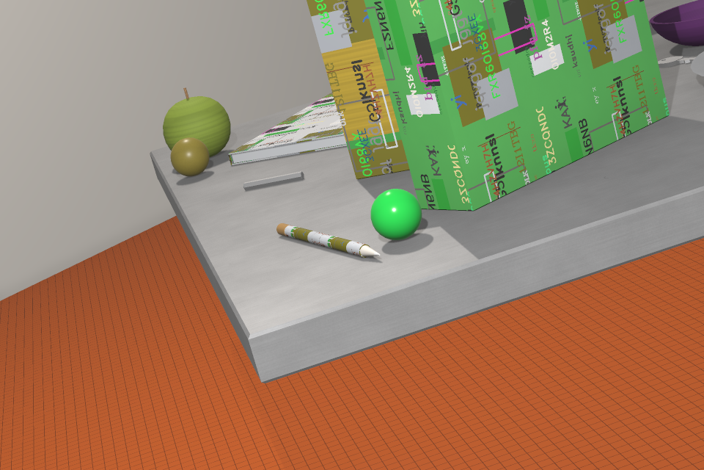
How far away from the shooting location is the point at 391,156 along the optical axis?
114.7cm

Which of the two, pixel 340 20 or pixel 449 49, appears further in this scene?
pixel 340 20

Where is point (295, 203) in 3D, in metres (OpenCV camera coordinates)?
(-0.042, -0.023, 1.142)

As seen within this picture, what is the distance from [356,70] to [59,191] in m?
3.428

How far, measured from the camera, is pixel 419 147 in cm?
99.9

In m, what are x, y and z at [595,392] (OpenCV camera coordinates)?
(0.398, 0.257, 2.514)

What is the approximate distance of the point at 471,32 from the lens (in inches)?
38.32

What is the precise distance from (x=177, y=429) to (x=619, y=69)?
1965mm

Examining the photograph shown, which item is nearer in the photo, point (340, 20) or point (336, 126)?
point (340, 20)

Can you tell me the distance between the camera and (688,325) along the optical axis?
8.819ft

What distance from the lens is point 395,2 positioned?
96.4cm

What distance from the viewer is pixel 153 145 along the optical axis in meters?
4.708

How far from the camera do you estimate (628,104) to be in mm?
1061

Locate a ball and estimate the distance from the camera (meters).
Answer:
[396,214], 0.944 meters

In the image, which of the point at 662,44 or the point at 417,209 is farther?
the point at 662,44

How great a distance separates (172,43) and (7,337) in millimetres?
1263

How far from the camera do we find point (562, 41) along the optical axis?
1021 millimetres

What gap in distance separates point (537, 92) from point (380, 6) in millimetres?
120
